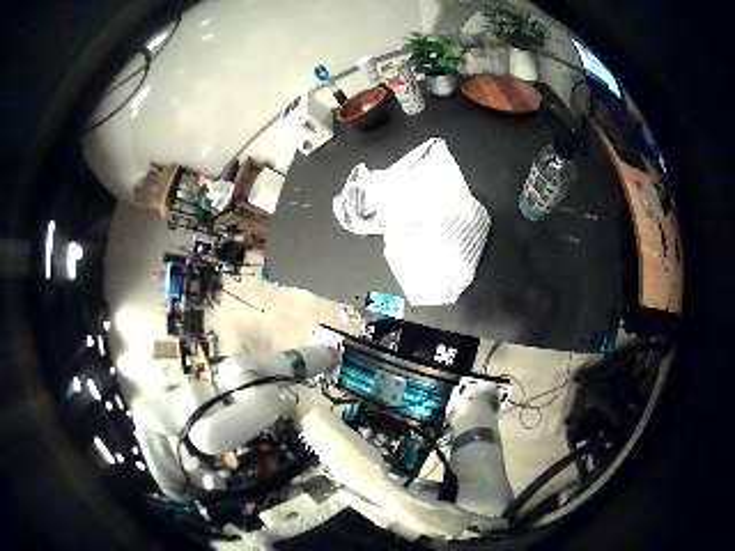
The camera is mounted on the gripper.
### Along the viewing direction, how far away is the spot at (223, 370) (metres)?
0.258 metres

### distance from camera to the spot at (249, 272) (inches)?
96.1 inches

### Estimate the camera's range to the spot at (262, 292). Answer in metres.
2.111 metres

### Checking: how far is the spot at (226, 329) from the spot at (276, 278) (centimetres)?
339.5 centimetres

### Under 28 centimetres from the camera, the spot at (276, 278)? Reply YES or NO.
NO

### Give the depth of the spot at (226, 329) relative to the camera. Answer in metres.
2.739 metres

